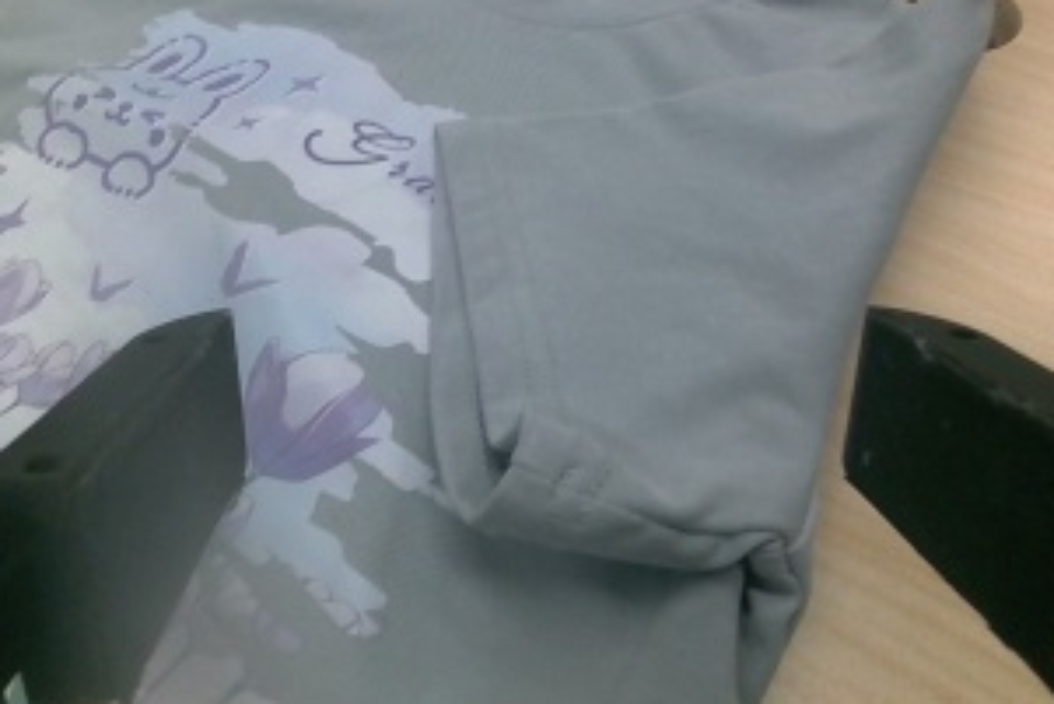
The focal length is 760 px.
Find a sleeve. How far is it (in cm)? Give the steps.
Pixel: (663, 236)
Edges: (434, 260), (875, 276)
Apparent size = √((875 - 434)² + (276 - 260)²) = 441 px
True size ≈ 10.7 cm
Depth = focal length · true size / apparent size = 760 · 10.7 / 441 = 18.4 cm
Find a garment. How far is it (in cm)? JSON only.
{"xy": [428, 117], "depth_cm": 24.2}
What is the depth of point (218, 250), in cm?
20.4
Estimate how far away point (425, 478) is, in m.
0.17
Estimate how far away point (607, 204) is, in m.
0.21
